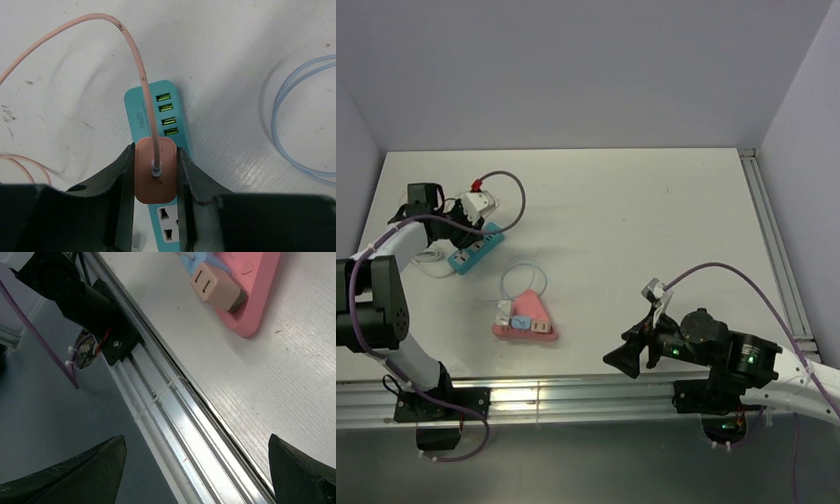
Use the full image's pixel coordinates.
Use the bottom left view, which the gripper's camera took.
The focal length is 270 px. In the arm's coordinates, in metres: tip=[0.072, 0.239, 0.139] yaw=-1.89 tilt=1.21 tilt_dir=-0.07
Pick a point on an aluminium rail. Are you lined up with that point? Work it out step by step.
Aluminium rail: at (207, 451)
Spot straight below the gripper: (277, 458)
Error right in the image ≈ -0.080 m
Error up in the image ≈ 0.010 m
Image right, in the arm's axes = (cos(yaw), sin(yaw)) = (cos(-1.89), sin(-1.89)) = (-0.314, -0.949)
Image up, in the arm's axes = (-sin(yaw), cos(yaw)) = (0.949, -0.314)
Move = error right * image right + error up * image up = -0.080 * (-0.314, -0.949) + 0.010 * (0.949, -0.314) = (0.035, 0.073) m
New position = tip + move = (0.072, 0.239) + (0.035, 0.073) = (0.107, 0.312) m
Length of the move = sqrt(0.035^2 + 0.073^2) = 0.081 m
Lined up (within 0.02 m)? 0.081 >= 0.02, so no
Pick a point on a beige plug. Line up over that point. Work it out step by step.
Beige plug: at (216, 286)
Spot straight below the gripper: (277, 458)
Error right in the image ≈ -0.021 m
Error up in the image ≈ 0.153 m
Image right, in the arm's axes = (cos(yaw), sin(yaw)) = (cos(-1.89), sin(-1.89)) = (-0.314, -0.949)
Image up, in the arm's axes = (-sin(yaw), cos(yaw)) = (0.949, -0.314)
Move = error right * image right + error up * image up = -0.021 * (-0.314, -0.949) + 0.153 * (0.949, -0.314) = (0.152, -0.028) m
New position = tip + move = (0.072, 0.239) + (0.152, -0.028) = (0.224, 0.211) m
Length of the move = sqrt(0.152^2 + (-0.028)^2) = 0.155 m
Lined up already (within 0.02 m)? 0.155 >= 0.02, so no
